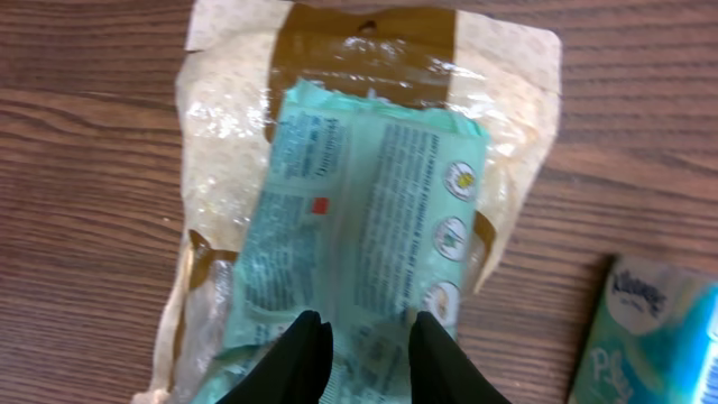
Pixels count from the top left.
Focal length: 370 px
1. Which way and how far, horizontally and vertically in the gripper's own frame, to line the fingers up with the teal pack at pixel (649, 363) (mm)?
You'd move 91 millimetres to the right and 22 millimetres down.
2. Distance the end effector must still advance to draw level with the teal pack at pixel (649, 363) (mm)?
Approximately 9 millimetres.
